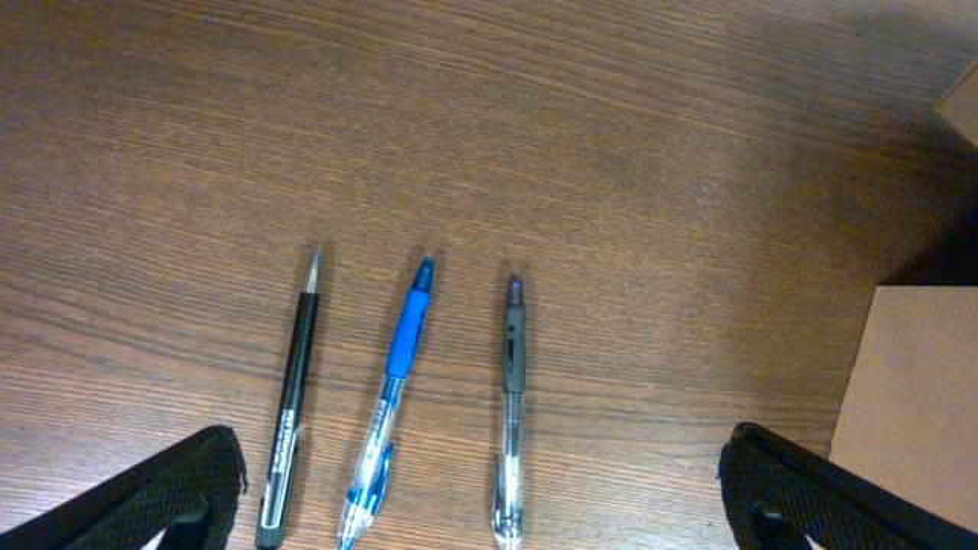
### If the photo were rotated 90 degrees clockwise, would the black pen near (x=277, y=480) appear above or below the grey pen near (x=508, y=498)?
[1] above [2] below
1

### Suppose the black pen near (x=277, y=480) is pushed on its left side, camera view. Does it slide toward the grey pen near (x=508, y=498)?
[1] no [2] yes
2

### As the wrist camera sees it, which direction, left or right, brings the gripper toward contact with the blue pen near (x=369, y=488)?
[1] right [2] left
2

